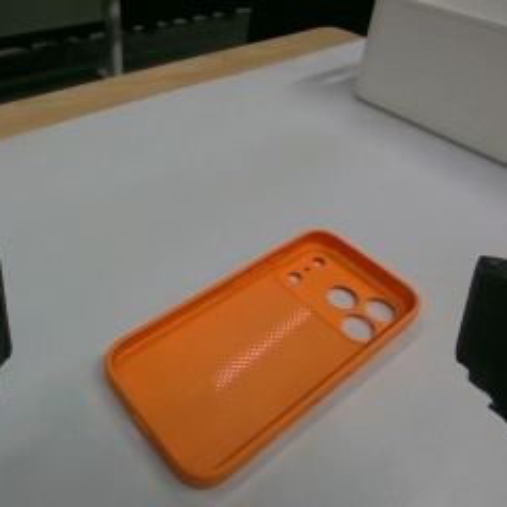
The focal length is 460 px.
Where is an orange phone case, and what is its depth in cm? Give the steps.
Position in the image: (224, 368)
Endpoints: (220, 283), (311, 405)
Size in pixels = √((311 − 220)² + (405 − 283)²) = 152 px
Actual size ≈ 7.6 cm
Distance = focal length × actual size / size in pixels = 460 × 7.6 / 152 = 23.0 cm
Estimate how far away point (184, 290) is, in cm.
24.8
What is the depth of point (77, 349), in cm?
21.6
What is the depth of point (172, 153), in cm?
34.8
